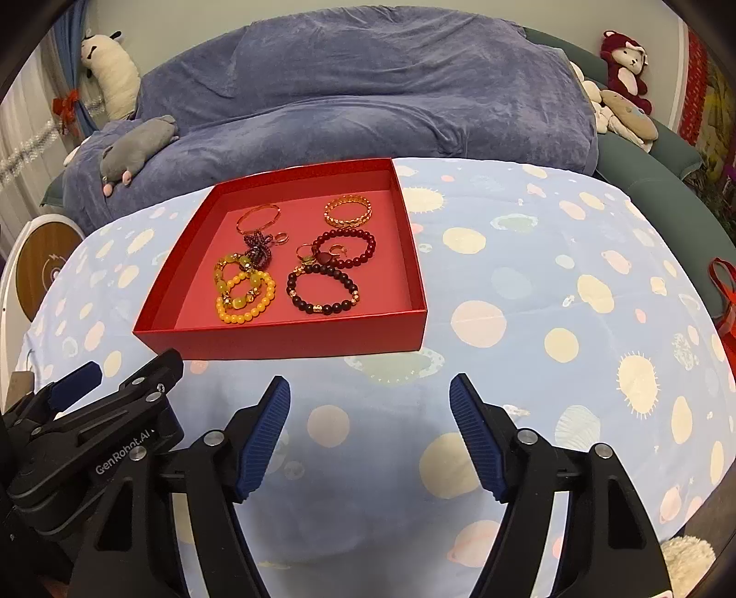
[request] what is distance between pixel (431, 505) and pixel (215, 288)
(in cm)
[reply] about 27.8 centimetres
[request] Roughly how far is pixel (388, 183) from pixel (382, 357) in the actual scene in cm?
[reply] about 24.1 centimetres
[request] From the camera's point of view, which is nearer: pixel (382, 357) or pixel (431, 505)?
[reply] pixel (431, 505)
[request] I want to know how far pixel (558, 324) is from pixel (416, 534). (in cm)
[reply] about 20.7 centimetres
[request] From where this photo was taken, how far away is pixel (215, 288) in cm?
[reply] about 26.9 centimetres
